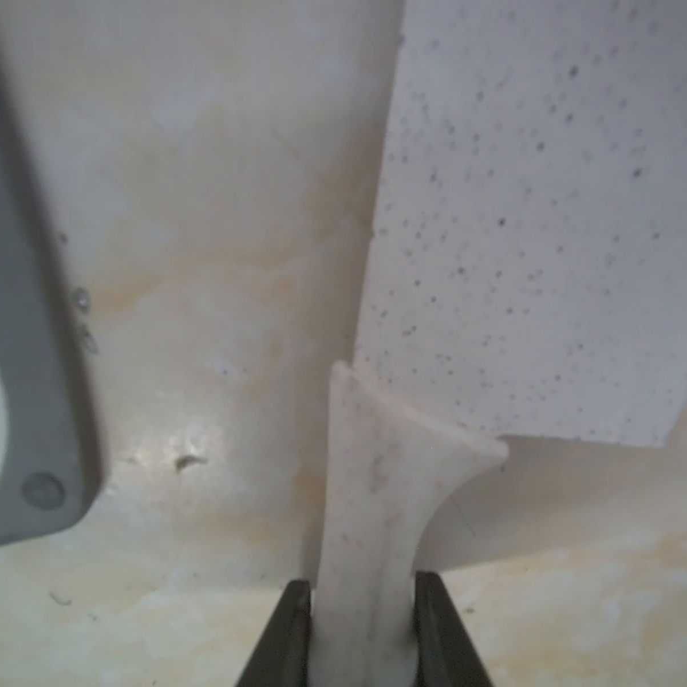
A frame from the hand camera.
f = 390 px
<question>For the speckled blade, what's the left/right correction for the gripper (millimetres)? Format: JSON Count left as positive.</question>
<answer>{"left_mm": -42}</answer>
<question>I need the approach-axis distance from the fingertips to the speckled blade. (Unit: millimetres) Format: JSON</question>
<answer>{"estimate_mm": 7}</answer>
<question>camera view, up or down, to get the fingers pointed at the speckled blade
Format: JSON</question>
<answer>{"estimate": "up"}</answer>
